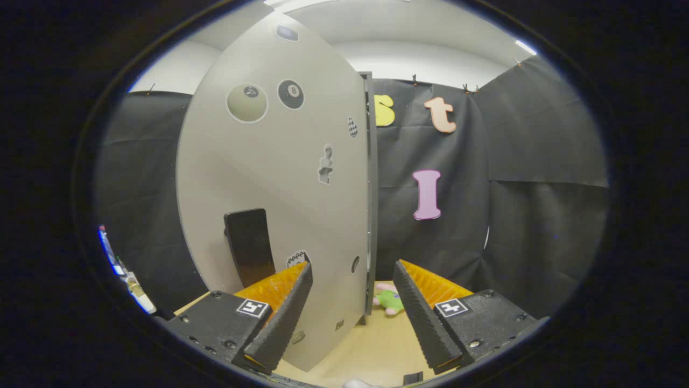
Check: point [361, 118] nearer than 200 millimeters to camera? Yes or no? no
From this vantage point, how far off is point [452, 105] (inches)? around 28.7 inches
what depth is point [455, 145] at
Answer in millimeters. around 761 millimeters
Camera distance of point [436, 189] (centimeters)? around 81.3 centimeters
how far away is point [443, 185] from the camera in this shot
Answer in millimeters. around 805 millimeters
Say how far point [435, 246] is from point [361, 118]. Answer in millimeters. around 842 millimeters
